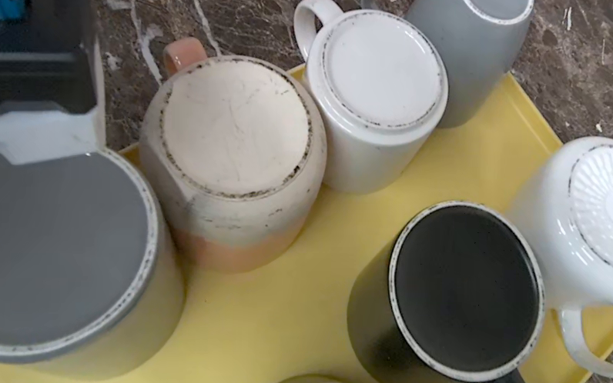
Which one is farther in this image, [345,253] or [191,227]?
[345,253]

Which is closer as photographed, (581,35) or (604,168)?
(604,168)

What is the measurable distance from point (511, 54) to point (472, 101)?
1.74 inches

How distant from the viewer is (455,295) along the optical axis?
234 mm

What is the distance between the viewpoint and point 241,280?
1.049ft

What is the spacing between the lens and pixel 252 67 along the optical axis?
0.258 meters

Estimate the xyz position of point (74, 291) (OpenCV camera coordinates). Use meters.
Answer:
(-0.077, 0.032, 0.199)

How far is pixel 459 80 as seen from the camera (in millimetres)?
323

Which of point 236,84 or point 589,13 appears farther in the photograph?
point 589,13

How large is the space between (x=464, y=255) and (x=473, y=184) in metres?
0.131

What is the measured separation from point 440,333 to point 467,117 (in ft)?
0.608

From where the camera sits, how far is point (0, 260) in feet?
0.656

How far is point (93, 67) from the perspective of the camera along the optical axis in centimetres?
15.6

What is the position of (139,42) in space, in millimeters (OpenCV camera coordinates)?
(-104, -92, 363)

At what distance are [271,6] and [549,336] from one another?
29.3 centimetres

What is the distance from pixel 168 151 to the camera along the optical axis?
0.239m

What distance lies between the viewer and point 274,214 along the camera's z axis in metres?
0.245
